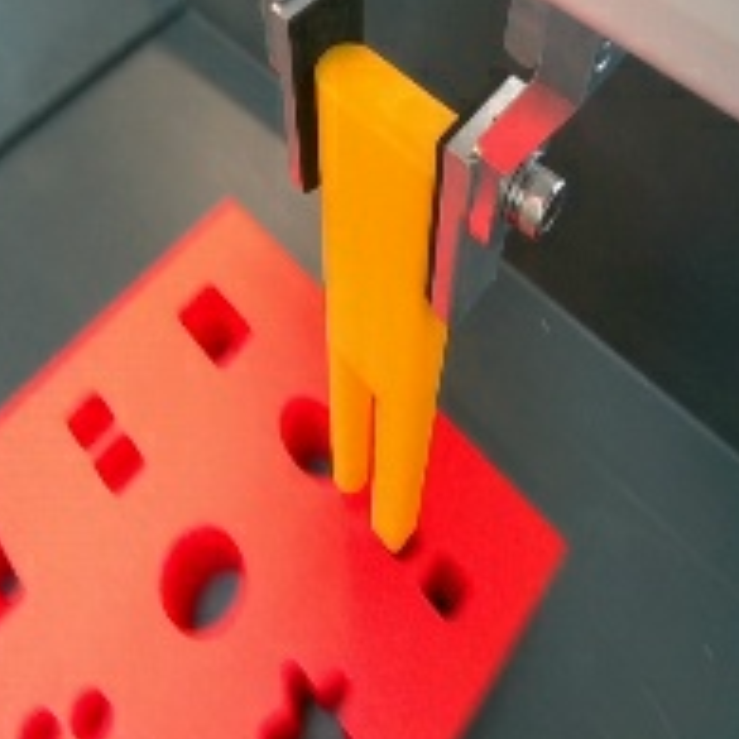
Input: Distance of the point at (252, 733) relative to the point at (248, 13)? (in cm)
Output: 38.2 centimetres.
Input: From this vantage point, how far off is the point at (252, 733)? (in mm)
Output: 234 millimetres.
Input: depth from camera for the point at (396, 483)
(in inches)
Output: 8.2 inches.
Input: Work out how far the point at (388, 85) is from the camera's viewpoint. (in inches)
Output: 5.1 inches.
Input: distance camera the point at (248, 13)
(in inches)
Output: 17.6 inches.
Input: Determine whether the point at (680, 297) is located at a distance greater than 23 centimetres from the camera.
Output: Yes.
